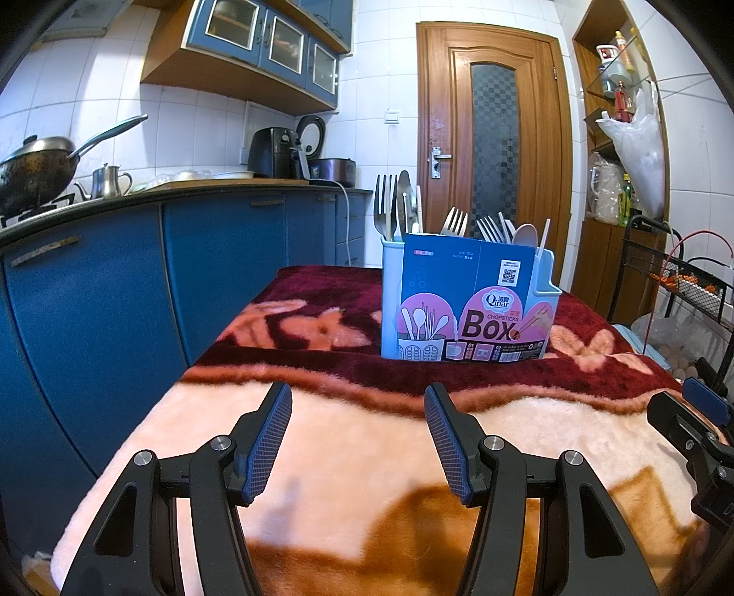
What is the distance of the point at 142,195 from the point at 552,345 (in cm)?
74.2

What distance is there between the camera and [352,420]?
0.19 m

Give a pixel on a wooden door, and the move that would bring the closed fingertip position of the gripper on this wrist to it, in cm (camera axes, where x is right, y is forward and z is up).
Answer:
[493, 137], offset (69.7, 102.8, 95.8)

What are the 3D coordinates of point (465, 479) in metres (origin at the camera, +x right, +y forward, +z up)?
(0.029, 0.065, -0.046)

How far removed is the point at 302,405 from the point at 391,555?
0.422ft

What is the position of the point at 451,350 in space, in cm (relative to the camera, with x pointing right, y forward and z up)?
(8.5, 25.6, -3.5)

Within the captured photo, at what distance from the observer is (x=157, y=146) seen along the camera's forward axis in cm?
75.1

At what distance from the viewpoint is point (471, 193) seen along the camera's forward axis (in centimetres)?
131.8

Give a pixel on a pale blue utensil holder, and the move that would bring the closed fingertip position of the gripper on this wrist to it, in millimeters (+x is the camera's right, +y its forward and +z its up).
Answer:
[546, 293], offset (181, 103, 54)

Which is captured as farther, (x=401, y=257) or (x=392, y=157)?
(x=392, y=157)

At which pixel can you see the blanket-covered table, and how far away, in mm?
(358, 458), 158 mm

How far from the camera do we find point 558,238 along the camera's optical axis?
4.006 feet

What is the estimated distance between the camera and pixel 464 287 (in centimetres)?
23.1

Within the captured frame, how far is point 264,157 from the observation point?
104.5 cm

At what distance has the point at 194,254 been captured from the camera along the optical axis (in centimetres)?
58.2

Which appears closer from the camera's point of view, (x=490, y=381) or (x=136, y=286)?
(x=490, y=381)

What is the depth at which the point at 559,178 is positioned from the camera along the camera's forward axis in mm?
1098

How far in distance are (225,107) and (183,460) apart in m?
1.51

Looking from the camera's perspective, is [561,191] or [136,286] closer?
[136,286]

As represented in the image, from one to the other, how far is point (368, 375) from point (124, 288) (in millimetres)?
527

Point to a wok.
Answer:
[36, 169]
